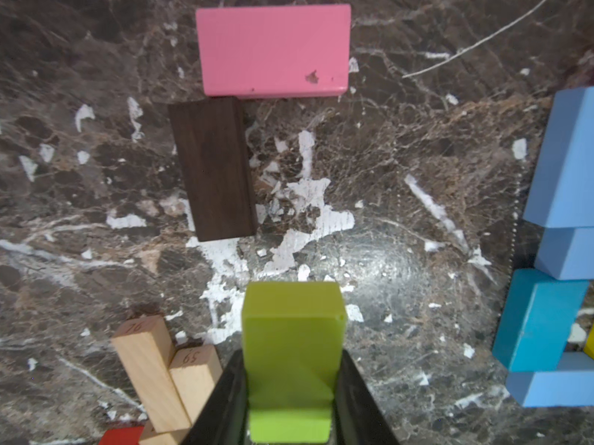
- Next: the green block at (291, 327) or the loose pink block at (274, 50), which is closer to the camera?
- The green block
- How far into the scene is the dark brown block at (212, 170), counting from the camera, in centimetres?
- 11.3 centimetres
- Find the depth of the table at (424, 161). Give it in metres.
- 0.129 metres
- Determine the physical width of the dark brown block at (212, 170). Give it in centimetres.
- 3.0 centimetres
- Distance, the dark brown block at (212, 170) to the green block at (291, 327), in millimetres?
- 75 millimetres
